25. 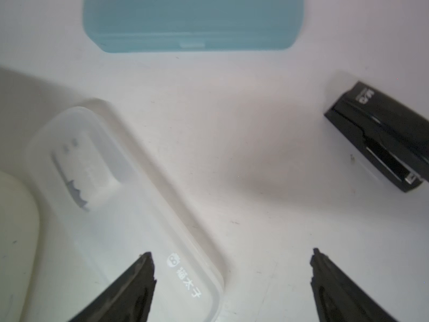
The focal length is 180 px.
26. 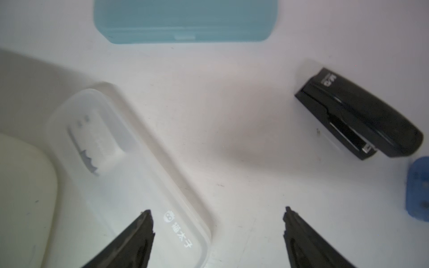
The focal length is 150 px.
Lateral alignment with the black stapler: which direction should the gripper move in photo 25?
right
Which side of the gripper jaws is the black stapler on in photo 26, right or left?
right
